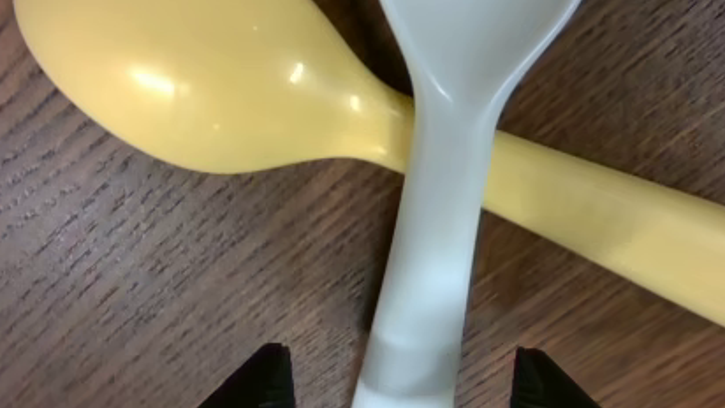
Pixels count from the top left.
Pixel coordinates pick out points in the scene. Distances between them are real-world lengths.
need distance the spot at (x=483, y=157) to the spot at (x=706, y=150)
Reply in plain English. Roughly 4.2 centimetres.
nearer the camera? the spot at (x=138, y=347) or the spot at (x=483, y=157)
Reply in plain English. The spot at (x=483, y=157) is closest.
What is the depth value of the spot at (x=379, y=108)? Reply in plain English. About 8.7 centimetres from the camera.
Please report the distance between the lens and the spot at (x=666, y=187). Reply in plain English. About 9.3 centimetres.
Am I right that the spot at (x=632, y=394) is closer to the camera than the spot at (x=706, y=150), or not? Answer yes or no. no
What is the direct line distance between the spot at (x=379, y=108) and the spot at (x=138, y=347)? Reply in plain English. About 6.9 centimetres apart.
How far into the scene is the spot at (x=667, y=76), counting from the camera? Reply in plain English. Depth: 9.0 centimetres.
